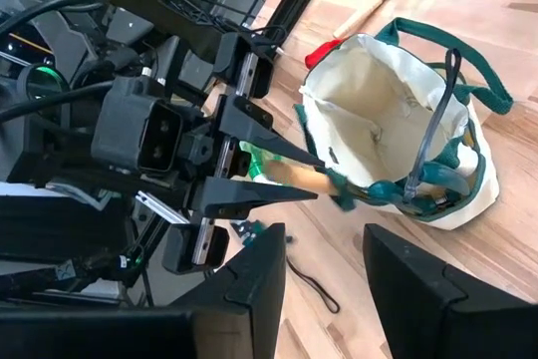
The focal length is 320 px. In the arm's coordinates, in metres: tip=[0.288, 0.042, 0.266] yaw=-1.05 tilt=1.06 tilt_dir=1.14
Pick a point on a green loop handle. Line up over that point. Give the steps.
Green loop handle: pixel (495, 98)
Where the gripper would land: (536, 292)
Offset right in the picture ≈ 0.034 m (measured in the arm's xy plane; from this camera angle, the point appears left of the landing spot)
Offset up in the picture ≈ 0.122 m
Picture right, in the arm's axes = (cos(yaw), sin(yaw)) = (cos(-1.05), sin(-1.05)) = (0.498, -0.867)
Picture up, in the arm's axes = (-sin(yaw), cos(yaw)) = (0.867, 0.498)
Move = offset right × picture right + offset up × picture up = 0.034 × (0.498, -0.867) + 0.122 × (0.867, 0.498) = (0.123, 0.031) m
New position = tip + move = (0.288, 0.042) + (0.123, 0.031) = (0.411, 0.073) m
Distance to move = √(0.123² + 0.031²) = 0.127 m
Lined up before the move (within 0.02 m)? 0.127 ≥ 0.02, so no
